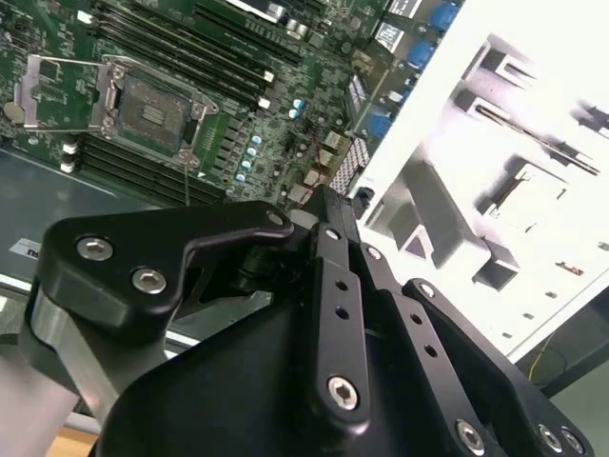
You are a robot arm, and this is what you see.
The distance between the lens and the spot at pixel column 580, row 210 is 392 millimetres.
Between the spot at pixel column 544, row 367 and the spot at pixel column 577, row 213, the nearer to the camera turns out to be the spot at pixel column 577, row 213.
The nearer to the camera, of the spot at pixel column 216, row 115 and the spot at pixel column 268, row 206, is the spot at pixel column 268, row 206.
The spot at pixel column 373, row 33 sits 292 millimetres from the camera.
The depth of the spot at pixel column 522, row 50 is 294 millimetres.
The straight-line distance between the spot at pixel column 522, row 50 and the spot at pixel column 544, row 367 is 1906 millimetres.
